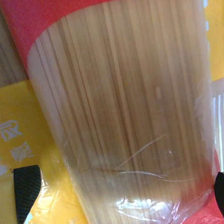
Estimate the distance between the fingertips and the long red spaghetti bag at x=124, y=117. Use cm. Round it. Tell me briefly.
Answer: Around 3 cm, I'd say.
